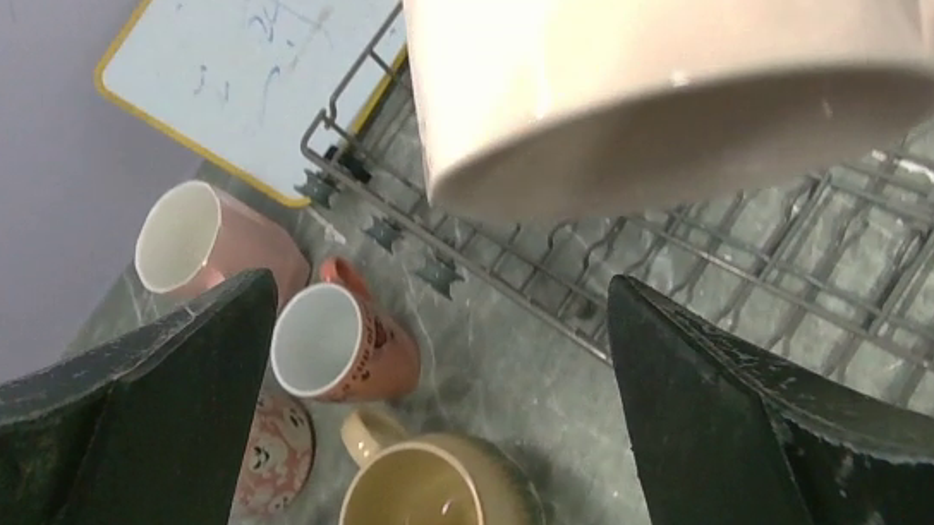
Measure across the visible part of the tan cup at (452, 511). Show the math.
True span ~ 10.3 cm
Edges: (342, 511), (541, 511)
Span in pixels = 541 - 342 = 199 px
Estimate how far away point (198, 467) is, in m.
0.12
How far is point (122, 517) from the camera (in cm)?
9.3
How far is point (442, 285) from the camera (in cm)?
38.3
